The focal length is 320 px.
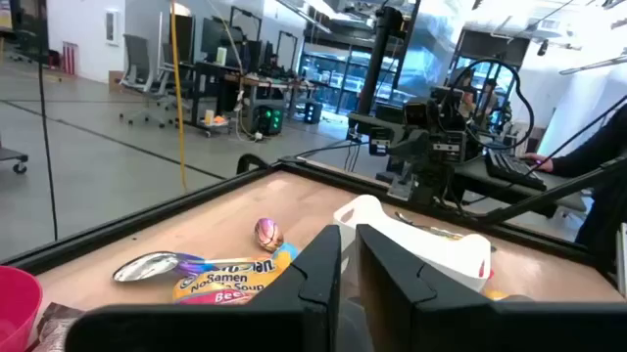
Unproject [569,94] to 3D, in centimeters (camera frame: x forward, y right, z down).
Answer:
(447.6, 361.9, -121.5)

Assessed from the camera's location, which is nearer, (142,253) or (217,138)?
(142,253)

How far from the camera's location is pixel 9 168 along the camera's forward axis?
2.33 meters

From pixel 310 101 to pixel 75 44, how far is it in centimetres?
390.6

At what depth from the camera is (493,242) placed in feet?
2.08

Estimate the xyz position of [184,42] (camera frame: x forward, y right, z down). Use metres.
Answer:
(4.179, -1.743, -1.818)

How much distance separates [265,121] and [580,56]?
4.51 meters

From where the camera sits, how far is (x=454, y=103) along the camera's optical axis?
1.978ft

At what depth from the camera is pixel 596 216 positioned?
645mm

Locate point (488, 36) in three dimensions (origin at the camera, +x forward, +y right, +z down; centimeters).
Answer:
(460.6, 252.5, -209.6)

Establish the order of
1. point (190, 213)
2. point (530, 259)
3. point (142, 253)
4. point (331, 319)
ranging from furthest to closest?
point (530, 259), point (190, 213), point (142, 253), point (331, 319)

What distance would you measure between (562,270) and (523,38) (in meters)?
5.17

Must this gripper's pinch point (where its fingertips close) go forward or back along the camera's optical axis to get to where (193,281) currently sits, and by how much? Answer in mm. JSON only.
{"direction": "forward", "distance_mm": 183}

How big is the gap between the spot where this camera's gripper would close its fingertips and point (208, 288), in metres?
0.21

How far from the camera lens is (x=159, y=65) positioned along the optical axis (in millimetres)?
4298

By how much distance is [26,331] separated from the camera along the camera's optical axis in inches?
8.71

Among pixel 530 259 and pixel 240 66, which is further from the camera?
pixel 240 66

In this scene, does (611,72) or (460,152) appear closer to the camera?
(460,152)

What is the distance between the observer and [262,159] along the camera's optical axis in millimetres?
760

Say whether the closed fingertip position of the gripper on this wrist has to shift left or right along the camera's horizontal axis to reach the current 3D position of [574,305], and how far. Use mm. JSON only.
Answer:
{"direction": "right", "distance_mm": 19}

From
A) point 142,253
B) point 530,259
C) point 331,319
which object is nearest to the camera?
point 331,319

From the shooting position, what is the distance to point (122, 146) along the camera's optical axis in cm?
332.4

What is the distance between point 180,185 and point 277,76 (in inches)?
102.22

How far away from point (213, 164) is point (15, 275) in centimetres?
316.2

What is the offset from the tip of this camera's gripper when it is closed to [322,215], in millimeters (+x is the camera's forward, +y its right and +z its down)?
(491, 3, 50)

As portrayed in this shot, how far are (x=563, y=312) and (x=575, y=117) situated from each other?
5841 millimetres

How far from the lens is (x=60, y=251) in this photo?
33.5 cm
